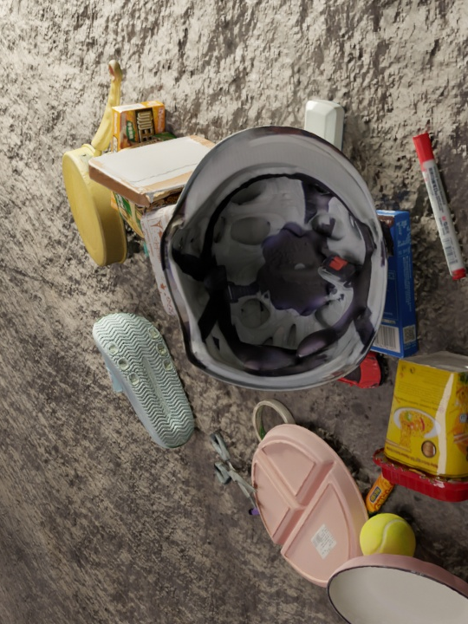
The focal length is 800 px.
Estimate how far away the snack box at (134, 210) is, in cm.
111.1
